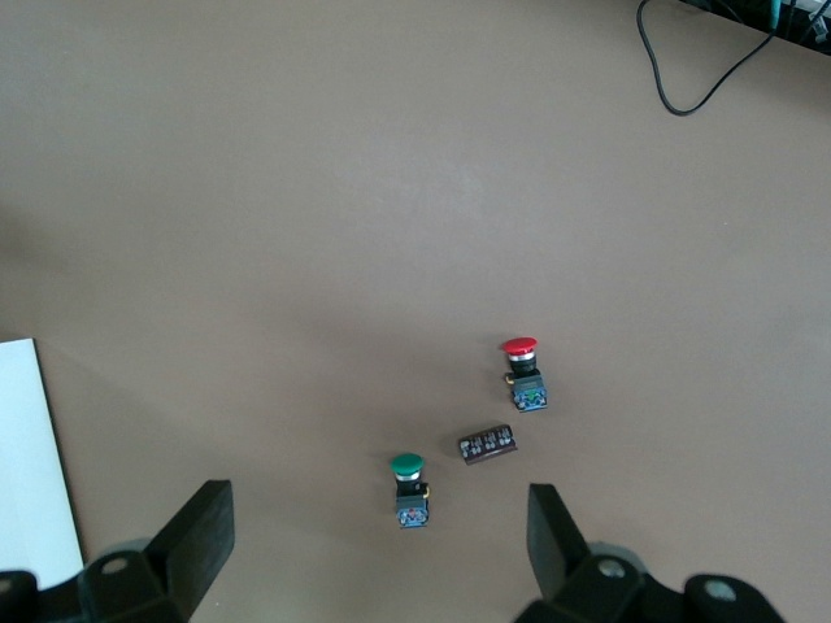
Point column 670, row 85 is 0 mm above the table.
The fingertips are 420 mm off the table.
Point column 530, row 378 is 27 mm above the table.
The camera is 575 mm above the table.
